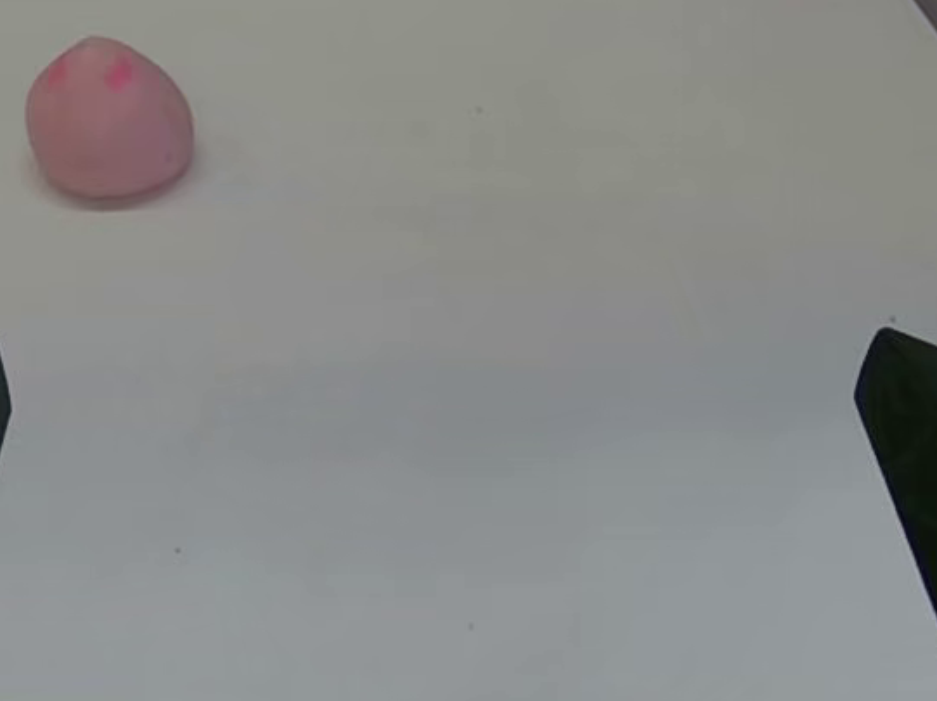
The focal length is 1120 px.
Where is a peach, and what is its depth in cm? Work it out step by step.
Pixel: (106, 118)
Endpoints: (93, 36), (124, 202)
Span in pixels = sqrt((124 - 93)^2 + (202 - 36)^2) = 169 px
Real span: about 6.3 cm
Distance = focal length * real span / span in pixels = 1120 * 6.3 / 169 = 41.8 cm
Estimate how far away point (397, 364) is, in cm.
37.1
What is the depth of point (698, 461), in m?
0.34
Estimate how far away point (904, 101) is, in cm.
48.4
